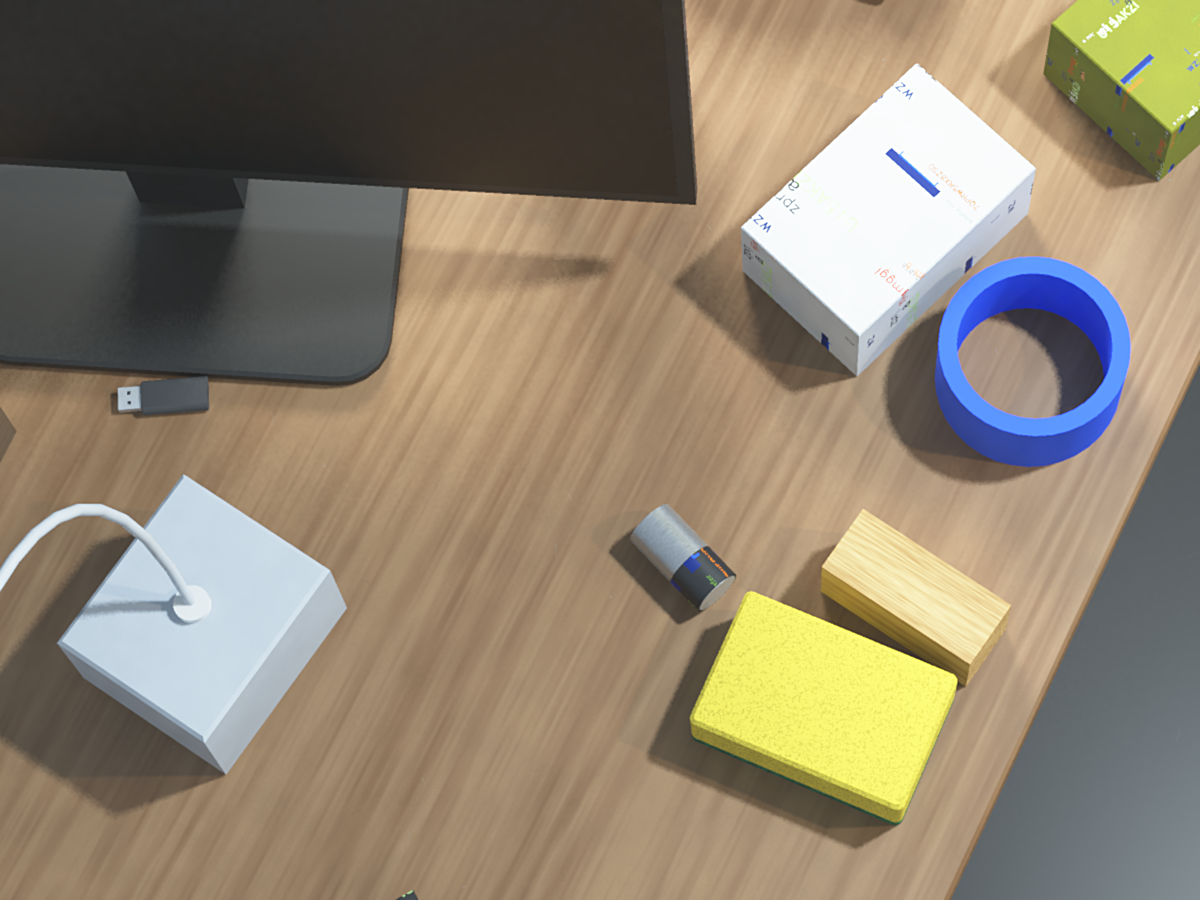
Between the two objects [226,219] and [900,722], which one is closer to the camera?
[900,722]

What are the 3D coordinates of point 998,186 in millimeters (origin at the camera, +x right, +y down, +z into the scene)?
(197, -130, 1695)

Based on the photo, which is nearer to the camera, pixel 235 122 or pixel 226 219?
pixel 235 122

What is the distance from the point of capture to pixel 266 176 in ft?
5.57

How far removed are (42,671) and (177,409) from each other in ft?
0.49

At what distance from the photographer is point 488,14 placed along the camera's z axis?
1.50 m

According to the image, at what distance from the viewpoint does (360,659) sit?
1.70m

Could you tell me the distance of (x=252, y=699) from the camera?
1.65 m

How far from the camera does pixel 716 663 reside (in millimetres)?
1649

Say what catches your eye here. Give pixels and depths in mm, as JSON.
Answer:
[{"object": "battery", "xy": [683, 557], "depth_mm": 1678}, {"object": "block", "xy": [914, 597], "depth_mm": 1648}]

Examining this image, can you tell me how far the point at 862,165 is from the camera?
1.70 meters

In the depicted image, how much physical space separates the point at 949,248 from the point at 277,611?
14.71 inches

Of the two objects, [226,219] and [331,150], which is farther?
[226,219]

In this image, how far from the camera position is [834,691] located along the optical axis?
64.59 inches

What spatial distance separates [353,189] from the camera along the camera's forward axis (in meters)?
1.77

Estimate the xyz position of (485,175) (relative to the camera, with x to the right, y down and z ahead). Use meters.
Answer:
(-0.056, -0.134, 1.672)

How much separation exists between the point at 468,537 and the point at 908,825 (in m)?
0.26

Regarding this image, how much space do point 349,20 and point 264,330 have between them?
269 mm
